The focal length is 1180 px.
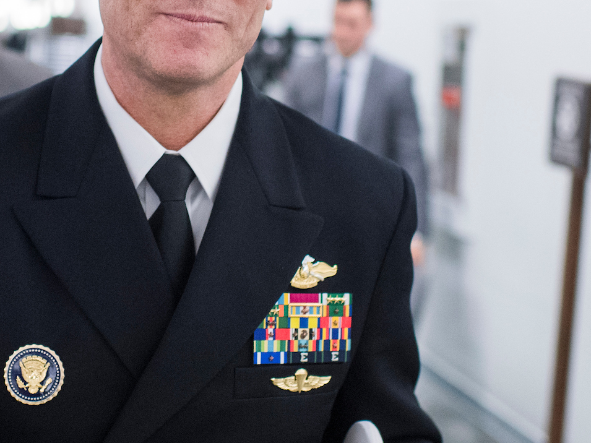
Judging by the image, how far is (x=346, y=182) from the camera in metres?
1.41

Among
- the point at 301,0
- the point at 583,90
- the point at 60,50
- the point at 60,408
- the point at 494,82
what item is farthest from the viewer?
the point at 301,0

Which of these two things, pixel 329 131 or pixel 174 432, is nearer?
pixel 174 432

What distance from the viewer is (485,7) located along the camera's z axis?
17.8ft

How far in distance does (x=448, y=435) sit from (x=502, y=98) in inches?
61.1

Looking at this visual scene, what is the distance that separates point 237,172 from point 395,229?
0.70 feet

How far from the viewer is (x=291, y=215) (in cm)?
132

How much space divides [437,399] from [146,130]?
489cm

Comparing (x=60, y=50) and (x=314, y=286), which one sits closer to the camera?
(x=314, y=286)

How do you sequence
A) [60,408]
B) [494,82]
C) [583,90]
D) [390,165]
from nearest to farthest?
[60,408] < [390,165] < [583,90] < [494,82]

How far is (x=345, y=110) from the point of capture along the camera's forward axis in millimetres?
5576

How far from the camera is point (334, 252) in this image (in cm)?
135

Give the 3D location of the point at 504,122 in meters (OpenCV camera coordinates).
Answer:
(0.91, -0.44, 5.28)

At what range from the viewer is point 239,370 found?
127cm

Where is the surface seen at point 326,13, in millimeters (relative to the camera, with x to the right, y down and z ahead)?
(212, -1460, 8358)

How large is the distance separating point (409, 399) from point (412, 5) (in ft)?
17.4

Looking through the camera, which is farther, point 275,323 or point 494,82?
point 494,82

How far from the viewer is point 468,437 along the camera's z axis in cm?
540

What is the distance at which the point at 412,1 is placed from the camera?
649cm

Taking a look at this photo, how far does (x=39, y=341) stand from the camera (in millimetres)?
1206

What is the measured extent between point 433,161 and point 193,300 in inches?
199

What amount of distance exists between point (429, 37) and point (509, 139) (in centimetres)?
117

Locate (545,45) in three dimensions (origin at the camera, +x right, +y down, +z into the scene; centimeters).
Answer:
(99, -71, 484)
